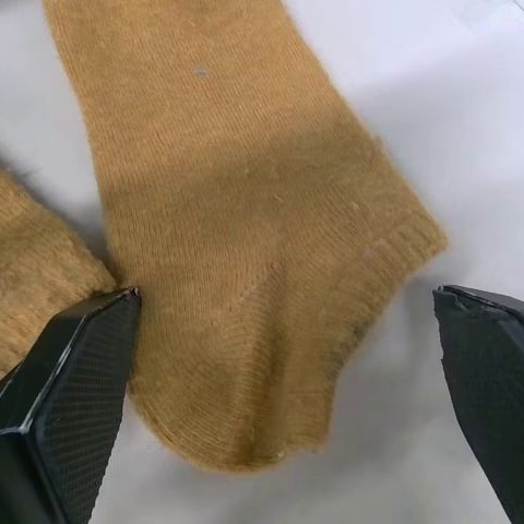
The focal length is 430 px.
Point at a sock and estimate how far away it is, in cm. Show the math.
Pixel: (268, 229)
Opposite edges: (110, 243), (401, 179)
Size in the image = sqrt((401 - 110)**2 + (243 - 179)**2) = 298 px
Actual size ~ 7.2 cm
Distance = focal length * actual size / size in the image = 430 * 7.2 / 298 = 10.4 cm
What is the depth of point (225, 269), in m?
0.097
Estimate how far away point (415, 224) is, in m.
0.100
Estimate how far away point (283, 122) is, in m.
0.115
